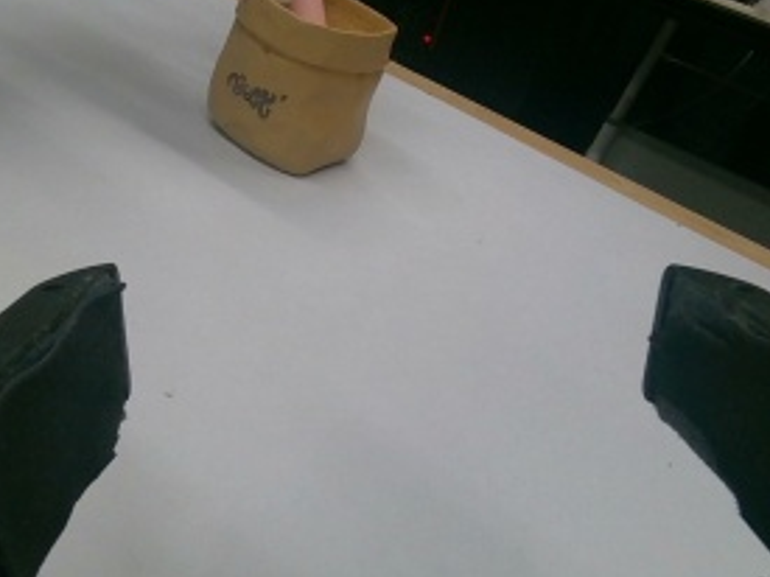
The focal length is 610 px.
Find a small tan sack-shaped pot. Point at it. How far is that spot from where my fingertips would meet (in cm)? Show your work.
Where the fingertips would meet: pixel (382, 287), depth ≈ 11.2 cm
Small tan sack-shaped pot: pixel (298, 77), depth ≈ 28.2 cm
Ahead = object depth − fingertip depth = 28.2 − 11.2 = 17.0 cm
Right of the fingertips ≈ -2.6 cm
Down from the fingertips ≈ -8.7 cm
Straight-line distance = √(ahead² + right² + down²) = √(17.0² + (-2.6)² + (-8.7)²) = 19.3 cm
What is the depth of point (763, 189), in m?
1.49
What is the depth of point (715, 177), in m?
1.54
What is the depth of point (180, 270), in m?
0.23
